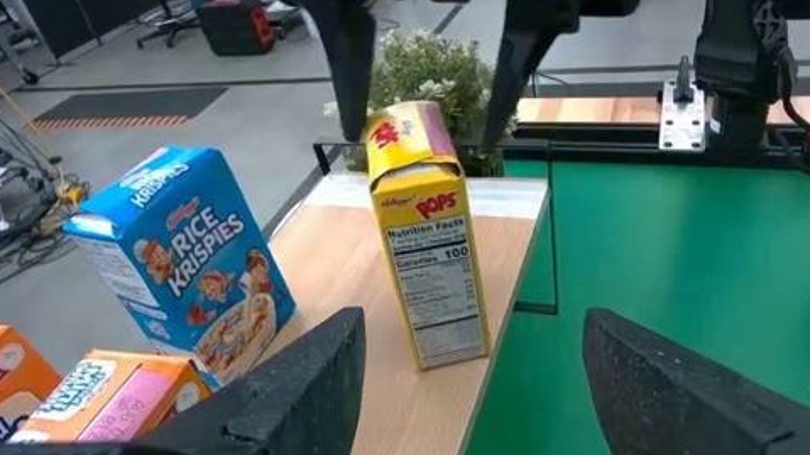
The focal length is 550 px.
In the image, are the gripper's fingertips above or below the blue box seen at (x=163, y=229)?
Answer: below
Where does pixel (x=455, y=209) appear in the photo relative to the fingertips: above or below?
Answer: above
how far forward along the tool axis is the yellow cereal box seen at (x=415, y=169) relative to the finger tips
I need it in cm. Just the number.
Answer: 13.4
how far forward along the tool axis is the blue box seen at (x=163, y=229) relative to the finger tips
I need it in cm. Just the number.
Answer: 14.9
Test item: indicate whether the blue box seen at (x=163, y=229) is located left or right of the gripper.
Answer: left
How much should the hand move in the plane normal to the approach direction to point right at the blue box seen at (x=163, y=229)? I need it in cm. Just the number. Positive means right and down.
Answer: (-13.6, 3.1)
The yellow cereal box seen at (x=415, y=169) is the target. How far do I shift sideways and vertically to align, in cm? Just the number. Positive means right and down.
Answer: (-1.5, -0.1)
